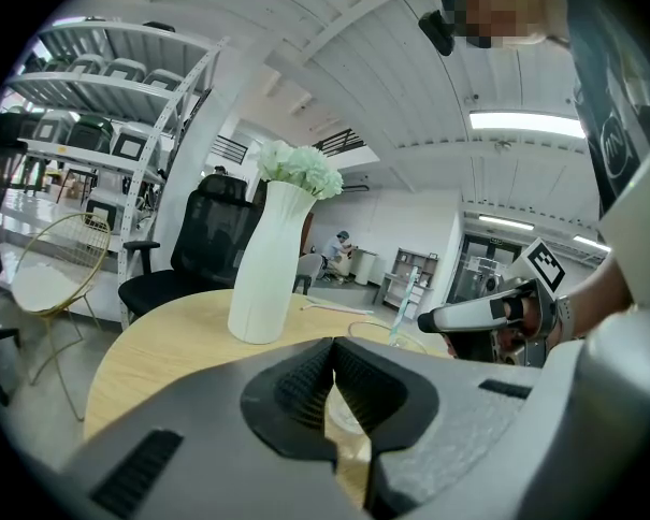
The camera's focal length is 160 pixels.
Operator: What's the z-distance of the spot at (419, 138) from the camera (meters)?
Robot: 1.89 m
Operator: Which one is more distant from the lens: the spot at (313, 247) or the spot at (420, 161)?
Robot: the spot at (313, 247)
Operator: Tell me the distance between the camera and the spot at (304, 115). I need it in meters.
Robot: 5.55 m
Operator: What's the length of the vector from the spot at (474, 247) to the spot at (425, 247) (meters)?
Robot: 2.91 m
